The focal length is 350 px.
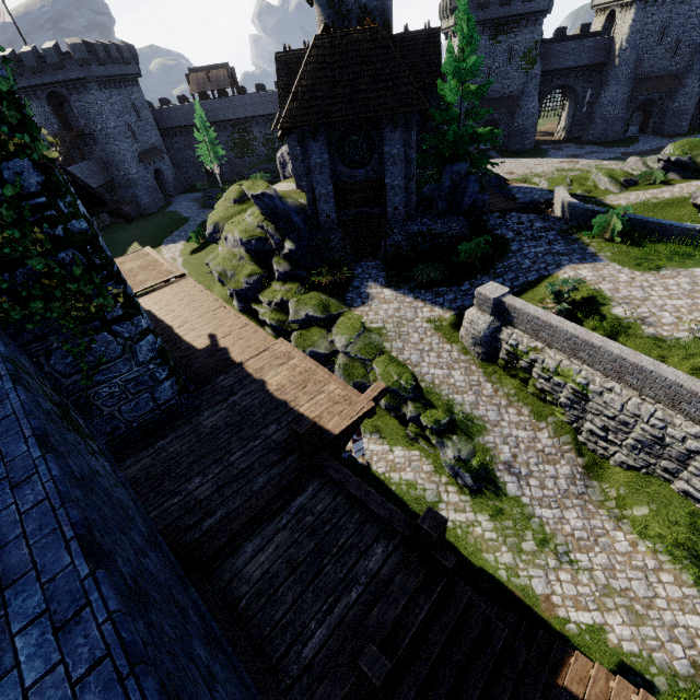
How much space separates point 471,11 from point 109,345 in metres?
55.2

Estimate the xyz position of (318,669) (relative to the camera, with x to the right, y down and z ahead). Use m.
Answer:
(-0.44, 4.50, 4.92)

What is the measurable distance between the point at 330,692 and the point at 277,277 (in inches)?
707

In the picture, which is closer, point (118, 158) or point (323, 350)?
point (323, 350)

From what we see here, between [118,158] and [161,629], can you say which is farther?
[118,158]

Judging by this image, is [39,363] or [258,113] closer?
[39,363]

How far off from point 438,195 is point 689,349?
13.4m

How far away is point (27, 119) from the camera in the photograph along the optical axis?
17.5ft

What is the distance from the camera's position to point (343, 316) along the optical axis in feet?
58.6

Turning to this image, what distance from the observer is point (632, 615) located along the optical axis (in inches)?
376

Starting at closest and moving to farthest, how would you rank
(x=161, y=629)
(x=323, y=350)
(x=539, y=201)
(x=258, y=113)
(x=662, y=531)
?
(x=161, y=629), (x=662, y=531), (x=323, y=350), (x=539, y=201), (x=258, y=113)

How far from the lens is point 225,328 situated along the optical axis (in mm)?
12016

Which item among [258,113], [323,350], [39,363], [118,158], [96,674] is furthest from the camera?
[258,113]

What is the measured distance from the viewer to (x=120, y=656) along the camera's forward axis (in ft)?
6.62

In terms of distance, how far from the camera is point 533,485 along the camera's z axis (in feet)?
40.0

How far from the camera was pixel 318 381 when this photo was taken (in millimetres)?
9320

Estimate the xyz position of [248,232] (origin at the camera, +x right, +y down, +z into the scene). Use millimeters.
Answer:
(-5962, -6929, 20625)

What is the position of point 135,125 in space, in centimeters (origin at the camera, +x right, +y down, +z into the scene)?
(-2742, -2868, 4466)

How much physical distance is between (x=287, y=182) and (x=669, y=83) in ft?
165

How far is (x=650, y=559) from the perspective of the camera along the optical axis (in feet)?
34.2

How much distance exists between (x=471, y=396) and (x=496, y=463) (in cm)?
280

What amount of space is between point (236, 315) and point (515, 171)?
41.1 meters

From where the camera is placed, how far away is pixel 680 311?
481 inches
